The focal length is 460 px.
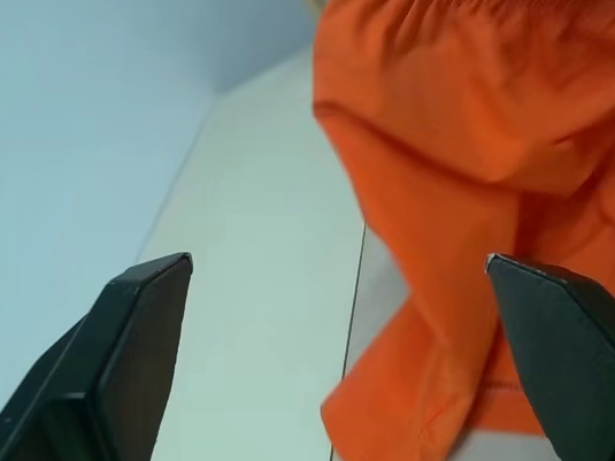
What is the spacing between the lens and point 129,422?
67 mm

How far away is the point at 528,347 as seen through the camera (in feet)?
0.296

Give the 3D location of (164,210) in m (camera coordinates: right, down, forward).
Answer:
(-0.236, -0.032, 0.748)

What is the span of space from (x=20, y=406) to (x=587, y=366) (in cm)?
8.4

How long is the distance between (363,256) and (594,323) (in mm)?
326

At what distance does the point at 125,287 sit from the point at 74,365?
1.6 centimetres

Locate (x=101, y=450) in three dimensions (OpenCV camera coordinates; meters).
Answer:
(-0.029, 0.031, 0.062)

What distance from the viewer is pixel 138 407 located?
7.0 cm

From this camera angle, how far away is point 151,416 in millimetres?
76

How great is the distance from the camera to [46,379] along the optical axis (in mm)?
61

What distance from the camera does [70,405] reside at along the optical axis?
2.31 inches

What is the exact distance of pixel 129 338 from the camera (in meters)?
0.068

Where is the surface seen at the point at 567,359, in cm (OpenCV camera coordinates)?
(4.4, 2.2, 7.7)

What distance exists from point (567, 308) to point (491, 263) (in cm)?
3.2

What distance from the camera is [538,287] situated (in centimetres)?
8.7

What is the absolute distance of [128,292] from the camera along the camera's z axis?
0.074 meters

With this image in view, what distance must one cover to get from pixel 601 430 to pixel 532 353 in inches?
0.86
